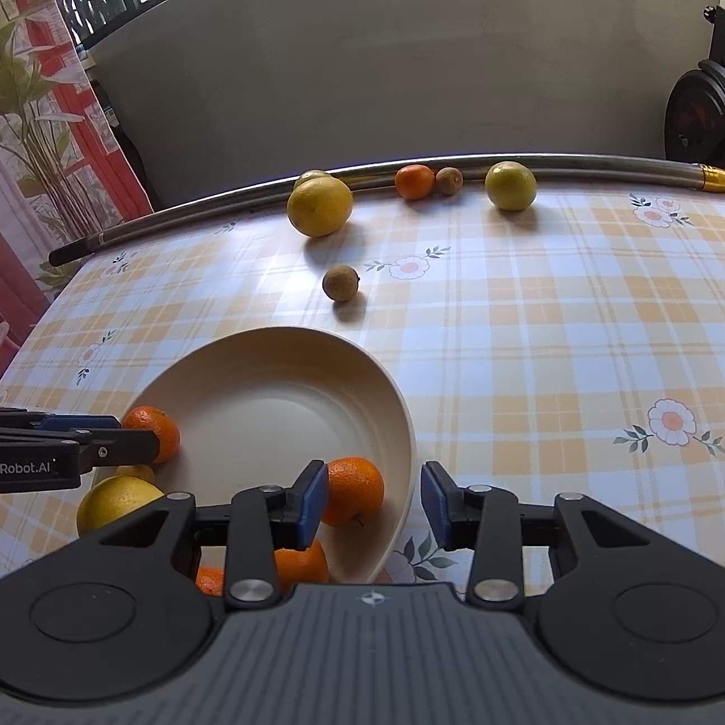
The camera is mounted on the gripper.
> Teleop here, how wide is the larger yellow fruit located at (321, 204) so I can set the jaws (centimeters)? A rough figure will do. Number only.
6
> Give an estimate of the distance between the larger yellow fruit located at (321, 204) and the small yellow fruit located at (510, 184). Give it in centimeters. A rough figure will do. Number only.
17
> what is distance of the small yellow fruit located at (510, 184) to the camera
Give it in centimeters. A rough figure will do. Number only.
32
